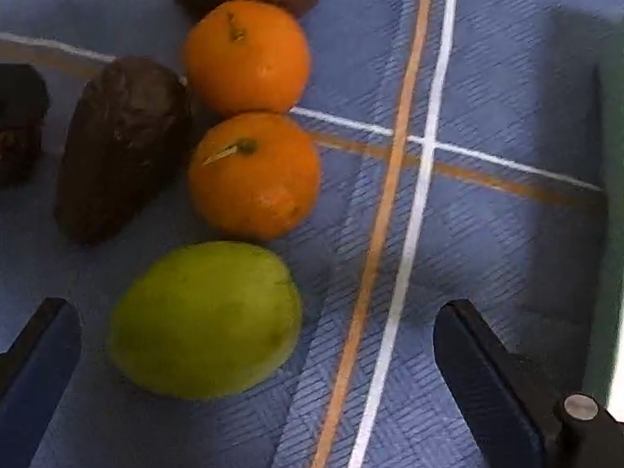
(1) How wide is the green fruit at pixel (207,321) where the fingers would close on it, in cm? Leave out the unit.
Solution: 4.7
(2) What's the z-distance of the green fruit at pixel (207,321) from the camera, in cm? Leave out the unit.
Solution: 10.9
(3) How far are the orange fruit at pixel (253,174) and the green fruit at pixel (207,321) from each other, in cm? Leave out the unit.
Solution: 3.9
